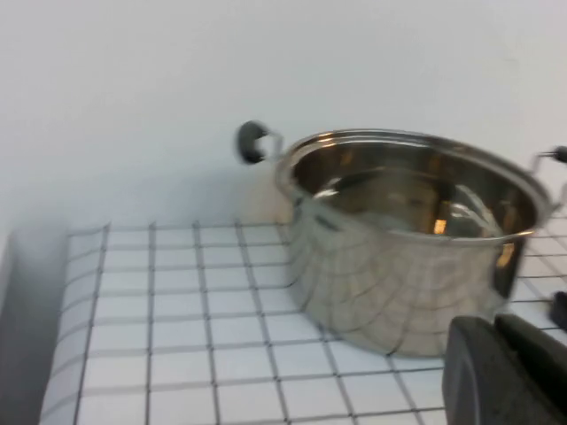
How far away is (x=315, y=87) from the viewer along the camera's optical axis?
1.944 feet

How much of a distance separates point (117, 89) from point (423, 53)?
33.2cm

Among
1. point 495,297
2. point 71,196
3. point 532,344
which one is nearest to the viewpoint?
point 532,344

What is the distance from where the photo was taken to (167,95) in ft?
1.855

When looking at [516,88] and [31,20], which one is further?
[516,88]

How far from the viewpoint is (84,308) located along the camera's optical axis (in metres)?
0.490

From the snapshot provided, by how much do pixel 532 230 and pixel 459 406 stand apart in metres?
0.341

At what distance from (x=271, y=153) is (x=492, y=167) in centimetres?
23.8

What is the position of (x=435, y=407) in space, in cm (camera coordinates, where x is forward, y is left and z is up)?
(41.4, -11.9, -14.4)

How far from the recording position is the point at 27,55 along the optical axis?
0.519 metres

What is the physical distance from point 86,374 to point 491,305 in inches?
12.85

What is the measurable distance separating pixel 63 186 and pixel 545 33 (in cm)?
56.5

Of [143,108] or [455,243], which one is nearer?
[455,243]

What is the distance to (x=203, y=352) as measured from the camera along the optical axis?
0.448 meters

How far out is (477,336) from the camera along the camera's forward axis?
0.099 m

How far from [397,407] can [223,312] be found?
0.175m

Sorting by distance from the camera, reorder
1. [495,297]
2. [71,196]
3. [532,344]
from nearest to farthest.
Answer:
1. [532,344]
2. [495,297]
3. [71,196]

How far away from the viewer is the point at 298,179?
20.74 inches

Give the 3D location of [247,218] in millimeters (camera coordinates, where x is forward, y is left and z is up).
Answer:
(655, 40, 2)

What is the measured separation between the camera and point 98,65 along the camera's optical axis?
21.14 inches

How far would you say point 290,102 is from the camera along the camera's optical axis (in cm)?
59.5

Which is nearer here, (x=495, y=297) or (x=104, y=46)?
(x=495, y=297)

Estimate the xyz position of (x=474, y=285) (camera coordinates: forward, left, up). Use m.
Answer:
(0.413, -0.149, -0.050)
